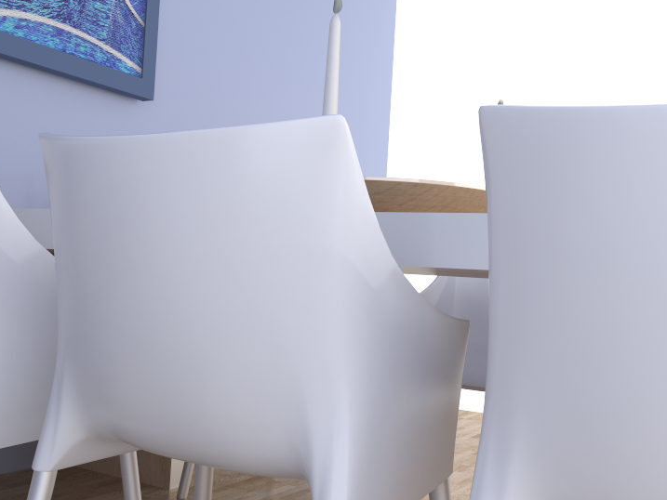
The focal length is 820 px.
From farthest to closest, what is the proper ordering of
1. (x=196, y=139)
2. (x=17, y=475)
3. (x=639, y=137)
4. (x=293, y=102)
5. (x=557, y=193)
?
(x=293, y=102)
(x=17, y=475)
(x=196, y=139)
(x=557, y=193)
(x=639, y=137)

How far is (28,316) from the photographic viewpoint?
3.86 ft

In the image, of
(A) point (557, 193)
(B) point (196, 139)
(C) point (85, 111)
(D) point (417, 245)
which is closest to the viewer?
(A) point (557, 193)

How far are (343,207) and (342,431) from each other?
227mm

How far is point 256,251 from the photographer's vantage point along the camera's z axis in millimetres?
828

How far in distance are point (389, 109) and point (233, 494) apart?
2.67 metres

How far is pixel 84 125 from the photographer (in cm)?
260

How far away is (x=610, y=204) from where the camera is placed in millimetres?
640

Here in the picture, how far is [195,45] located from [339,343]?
2.44 m

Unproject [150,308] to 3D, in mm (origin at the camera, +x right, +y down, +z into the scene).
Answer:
(-197, 63, 879)

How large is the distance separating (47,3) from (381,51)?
2.30 meters

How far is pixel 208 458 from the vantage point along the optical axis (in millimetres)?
919

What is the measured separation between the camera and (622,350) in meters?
0.65

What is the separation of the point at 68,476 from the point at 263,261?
72.3 inches

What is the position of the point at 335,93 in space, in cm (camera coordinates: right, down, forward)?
(0, -23, 124)

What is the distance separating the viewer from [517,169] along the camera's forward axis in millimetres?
704

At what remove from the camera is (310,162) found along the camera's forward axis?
81 centimetres

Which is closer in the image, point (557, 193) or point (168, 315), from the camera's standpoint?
point (557, 193)

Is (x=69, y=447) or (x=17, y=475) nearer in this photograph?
(x=69, y=447)

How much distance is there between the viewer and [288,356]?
0.84 metres

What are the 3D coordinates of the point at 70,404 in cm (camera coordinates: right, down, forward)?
(-33, 19, 102)

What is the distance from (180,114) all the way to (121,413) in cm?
218

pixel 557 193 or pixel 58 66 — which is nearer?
pixel 557 193
